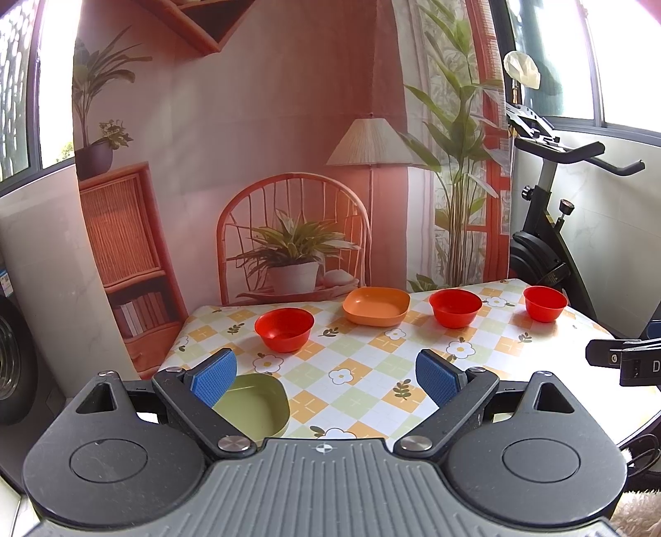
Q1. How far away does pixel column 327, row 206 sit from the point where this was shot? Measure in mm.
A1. Approx. 788 millimeters

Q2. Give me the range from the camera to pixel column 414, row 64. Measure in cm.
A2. Approx. 66.9 centimeters

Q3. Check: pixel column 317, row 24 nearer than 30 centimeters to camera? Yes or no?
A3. No

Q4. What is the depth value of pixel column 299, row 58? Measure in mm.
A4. Approx. 611 millimeters

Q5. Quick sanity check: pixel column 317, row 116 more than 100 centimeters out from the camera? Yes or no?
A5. No

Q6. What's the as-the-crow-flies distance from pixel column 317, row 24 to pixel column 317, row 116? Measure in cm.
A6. Approx. 26.1 centimeters

